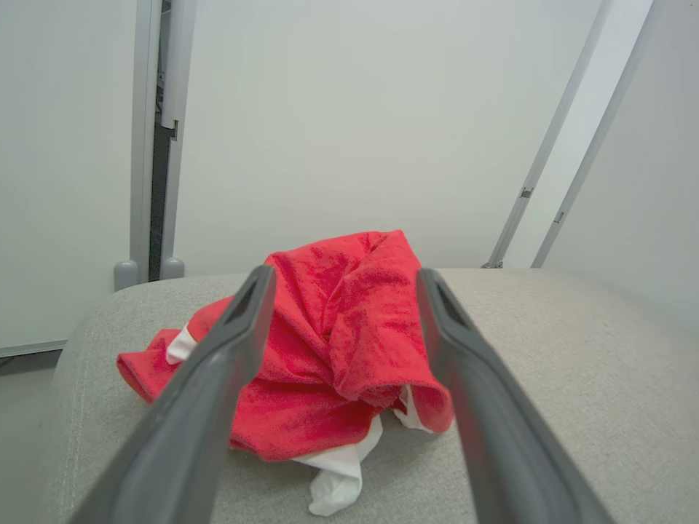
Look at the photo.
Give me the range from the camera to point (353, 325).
216 mm
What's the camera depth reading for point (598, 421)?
352 mm
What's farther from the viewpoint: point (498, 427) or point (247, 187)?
point (247, 187)
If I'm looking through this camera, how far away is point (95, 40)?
477 mm
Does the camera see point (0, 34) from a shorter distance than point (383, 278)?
nope
